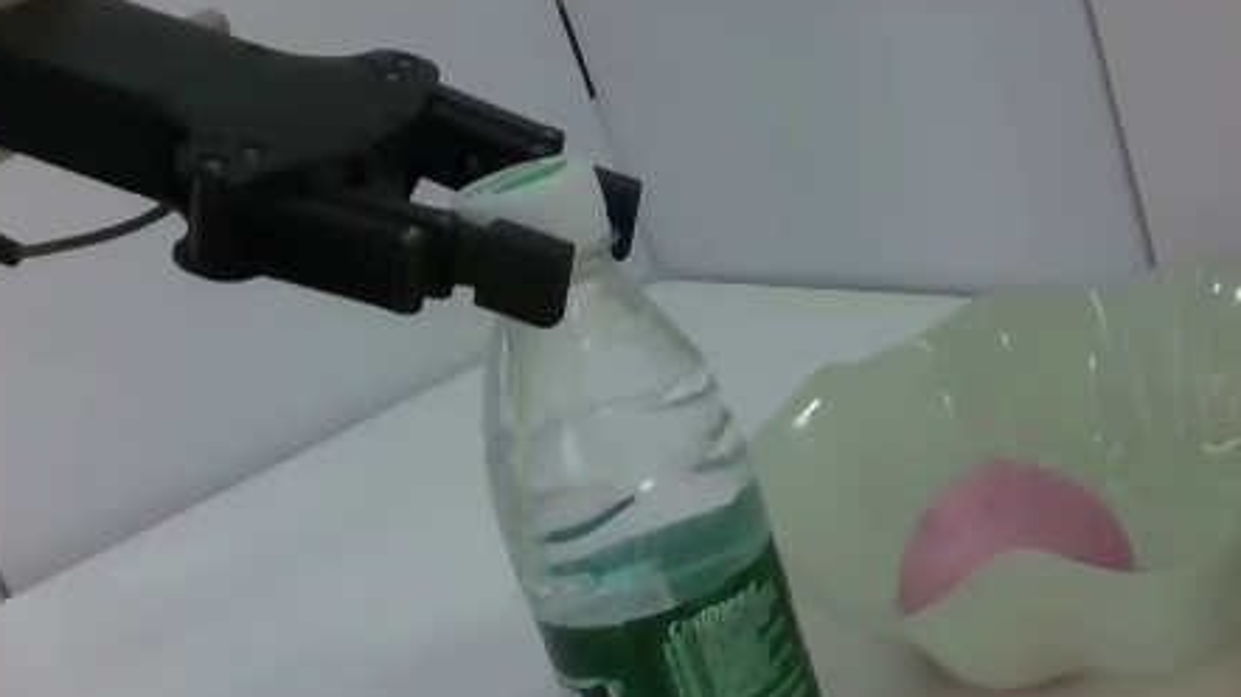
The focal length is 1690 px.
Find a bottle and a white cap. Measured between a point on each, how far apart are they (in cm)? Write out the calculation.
Bottle: at (627, 498), depth ≈ 37.7 cm
White cap: at (551, 198), depth ≈ 36.8 cm
Gap across the image ≈ 6.8 cm
Depth gap = 37.7 - 36.8 = 0.9 cm
Total distance = √(gap across the image² + depth gap²) = √(6.8² + 0.9²) = 6.9 cm
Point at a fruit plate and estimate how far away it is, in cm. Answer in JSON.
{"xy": [1158, 389], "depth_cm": 57.4}
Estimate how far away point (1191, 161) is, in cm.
66.2
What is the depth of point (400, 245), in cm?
35.6
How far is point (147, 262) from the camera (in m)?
0.898
